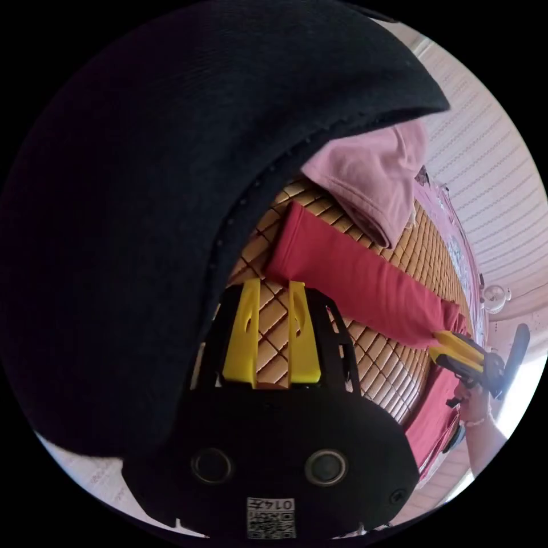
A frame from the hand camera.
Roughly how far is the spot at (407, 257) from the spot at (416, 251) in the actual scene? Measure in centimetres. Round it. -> 9 cm
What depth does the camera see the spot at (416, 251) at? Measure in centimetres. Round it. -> 40 cm
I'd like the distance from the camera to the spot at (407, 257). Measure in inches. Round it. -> 14 in
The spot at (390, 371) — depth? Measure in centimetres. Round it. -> 25 cm
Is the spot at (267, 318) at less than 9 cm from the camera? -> No
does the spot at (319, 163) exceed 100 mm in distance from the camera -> Yes
